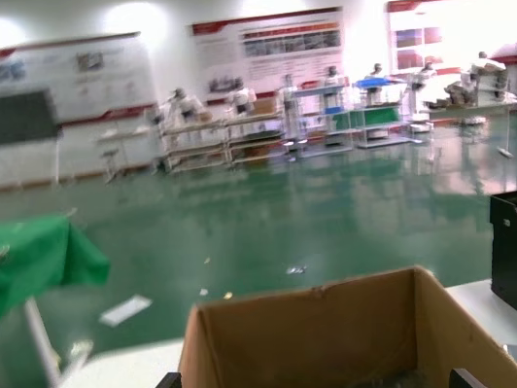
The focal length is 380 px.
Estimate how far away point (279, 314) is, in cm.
40.2
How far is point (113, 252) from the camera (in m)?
3.428
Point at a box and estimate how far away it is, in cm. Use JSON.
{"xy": [273, 348], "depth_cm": 41.6}
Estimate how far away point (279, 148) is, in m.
6.276
